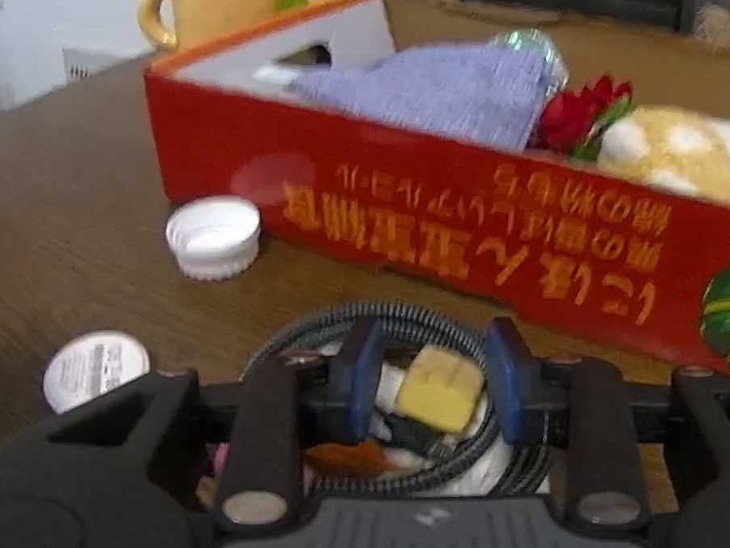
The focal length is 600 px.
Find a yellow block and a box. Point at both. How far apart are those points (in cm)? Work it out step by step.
Yellow block: pixel (440, 391), depth ≈ 15.5 cm
Box: pixel (588, 253), depth ≈ 19.6 cm
Offset in the image plane ≈ 6.0 cm
Depth offset = 19.6 - 15.5 = 4.1 cm
Total distance = √(offset in the image plane² + depth offset²) = √(6.0² + 4.1²) = 7.3 cm
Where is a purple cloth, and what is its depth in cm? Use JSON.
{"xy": [475, 92], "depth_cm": 29.8}
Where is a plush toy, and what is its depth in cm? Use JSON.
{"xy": [674, 150], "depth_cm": 24.0}
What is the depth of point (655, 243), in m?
0.183
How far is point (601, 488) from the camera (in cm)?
5.9
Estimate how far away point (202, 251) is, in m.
0.233
